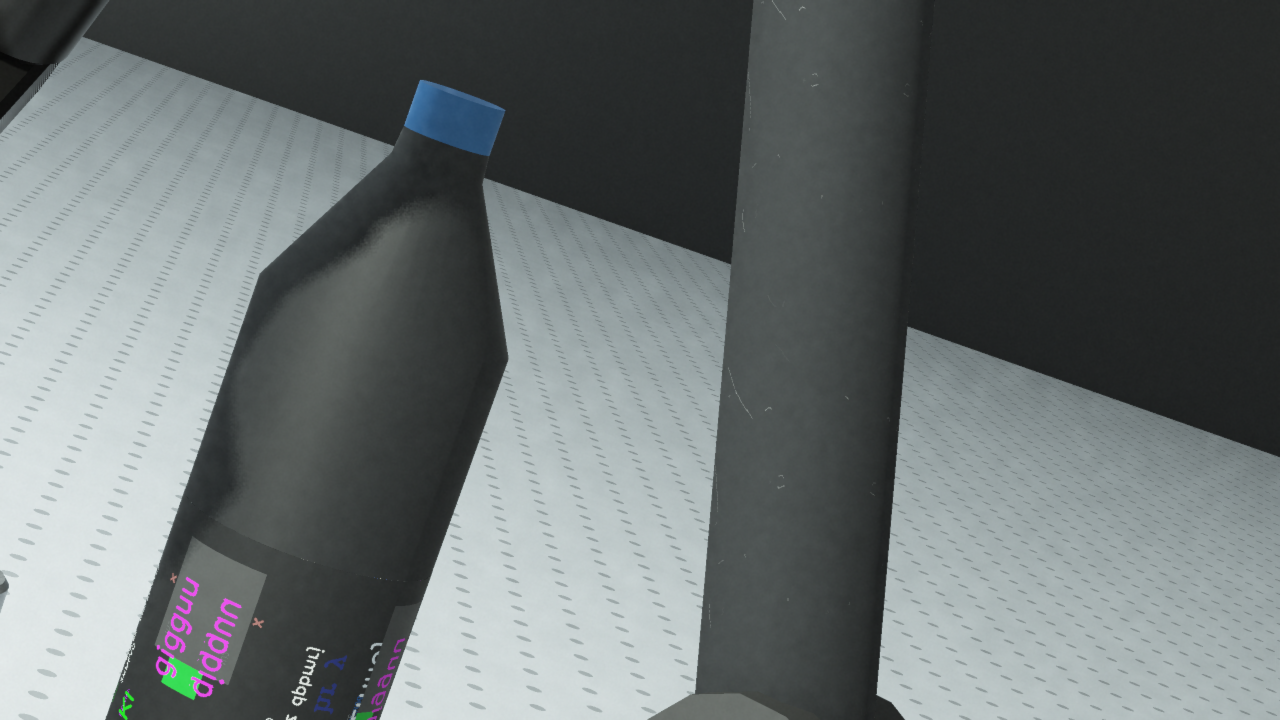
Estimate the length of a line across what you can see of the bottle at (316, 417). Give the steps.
True size: about 8.6 cm
Endpoints: (221, 384), (468, 470)
Size in the image = sqrt((468 - 221)^2 + (470 - 384)^2) = 262 px
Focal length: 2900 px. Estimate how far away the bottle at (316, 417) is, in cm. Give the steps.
Distance from the camera = focal length * true size / size in the image = 2900 * 8.6 / 262 = 95.2 cm
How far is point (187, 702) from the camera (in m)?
0.947
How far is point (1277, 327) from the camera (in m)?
4.486
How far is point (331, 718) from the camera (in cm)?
95.5
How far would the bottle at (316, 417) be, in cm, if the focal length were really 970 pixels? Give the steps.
Distance from the camera = focal length * true size / size in the image = 970 * 8.6 / 262 = 31.8 cm
